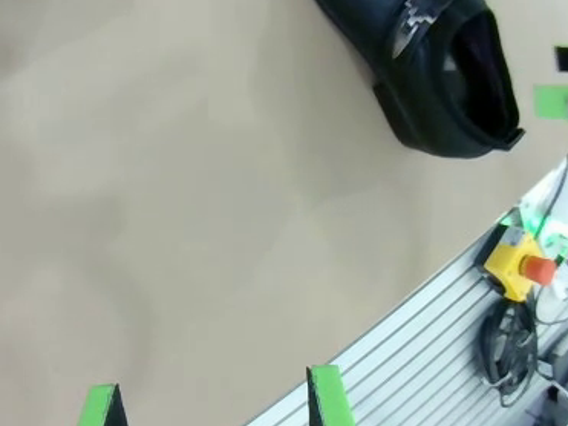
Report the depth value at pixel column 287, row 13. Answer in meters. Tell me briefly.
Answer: The distance from the camera to pixel column 287, row 13 is 0.389 m.
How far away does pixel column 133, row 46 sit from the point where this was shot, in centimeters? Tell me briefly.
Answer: From where the picture was taken, pixel column 133, row 46 is about 33.7 cm away.
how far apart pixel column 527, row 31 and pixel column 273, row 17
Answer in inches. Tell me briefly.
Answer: The distance from pixel column 527, row 31 to pixel column 273, row 17 is 12.2 in.
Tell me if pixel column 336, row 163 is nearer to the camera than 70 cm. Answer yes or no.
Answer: Yes
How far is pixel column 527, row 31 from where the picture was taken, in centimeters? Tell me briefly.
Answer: Pixel column 527, row 31 appears at a camera distance of 53.2 cm.
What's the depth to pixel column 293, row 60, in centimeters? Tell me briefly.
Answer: The distance between the lens and pixel column 293, row 60 is 39.8 cm.
